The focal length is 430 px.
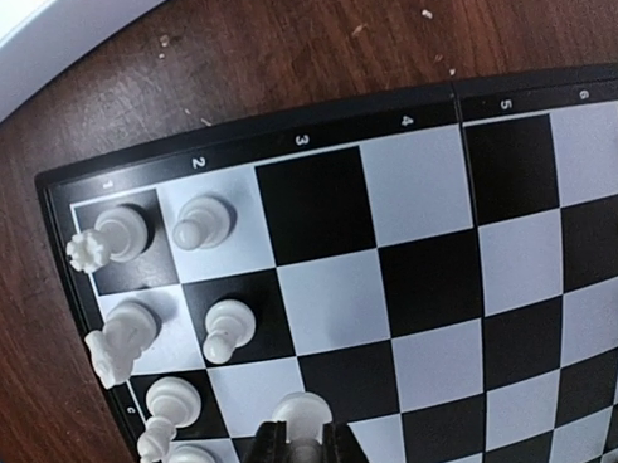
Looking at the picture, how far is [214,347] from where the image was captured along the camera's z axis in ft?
0.368

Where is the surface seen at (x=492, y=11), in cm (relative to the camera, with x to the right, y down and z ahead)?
(6.6, -7.7, 12.8)

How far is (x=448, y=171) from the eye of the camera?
0.124m

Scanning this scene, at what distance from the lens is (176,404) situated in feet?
0.436

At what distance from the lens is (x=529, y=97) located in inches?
4.69

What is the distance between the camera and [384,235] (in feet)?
0.422

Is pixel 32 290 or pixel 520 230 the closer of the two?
pixel 520 230

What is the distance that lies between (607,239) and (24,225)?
0.222 m

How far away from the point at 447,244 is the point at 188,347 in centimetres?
9.1

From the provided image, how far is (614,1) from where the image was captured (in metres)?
0.124

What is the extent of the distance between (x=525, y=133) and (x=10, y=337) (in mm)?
221

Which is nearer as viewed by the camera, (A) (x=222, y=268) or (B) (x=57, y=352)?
(A) (x=222, y=268)

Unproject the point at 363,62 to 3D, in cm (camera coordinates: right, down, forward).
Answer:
(1.8, -5.6, 13.3)

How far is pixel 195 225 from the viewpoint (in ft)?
0.350

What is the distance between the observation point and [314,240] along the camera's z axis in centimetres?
12.9

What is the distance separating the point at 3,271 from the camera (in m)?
0.150

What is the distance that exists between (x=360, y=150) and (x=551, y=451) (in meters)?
0.153

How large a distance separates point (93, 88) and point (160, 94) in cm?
2.7

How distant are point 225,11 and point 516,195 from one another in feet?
0.372

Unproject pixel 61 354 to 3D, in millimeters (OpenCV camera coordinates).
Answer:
(-106, 54, 158)

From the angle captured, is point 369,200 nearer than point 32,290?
Yes

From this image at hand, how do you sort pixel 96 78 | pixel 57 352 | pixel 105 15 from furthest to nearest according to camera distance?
1. pixel 57 352
2. pixel 96 78
3. pixel 105 15

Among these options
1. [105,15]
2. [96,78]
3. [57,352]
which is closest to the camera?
[105,15]
